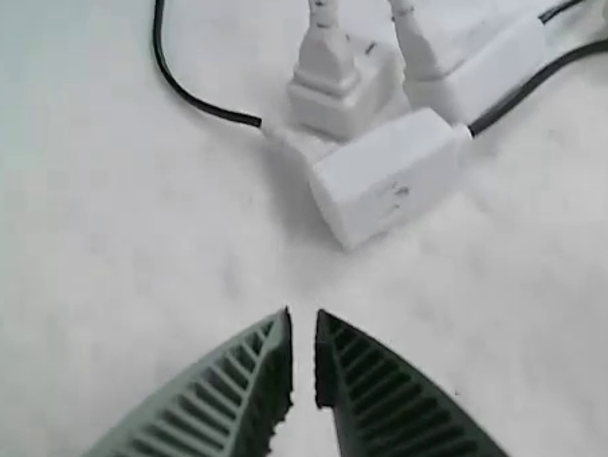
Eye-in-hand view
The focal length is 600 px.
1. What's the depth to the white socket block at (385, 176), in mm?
208
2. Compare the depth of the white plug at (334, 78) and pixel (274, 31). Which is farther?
pixel (274, 31)
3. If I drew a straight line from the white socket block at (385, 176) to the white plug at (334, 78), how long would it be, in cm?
5.0
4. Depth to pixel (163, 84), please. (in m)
0.290
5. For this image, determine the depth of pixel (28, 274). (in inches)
9.8
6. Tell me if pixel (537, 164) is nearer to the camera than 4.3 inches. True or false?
False.
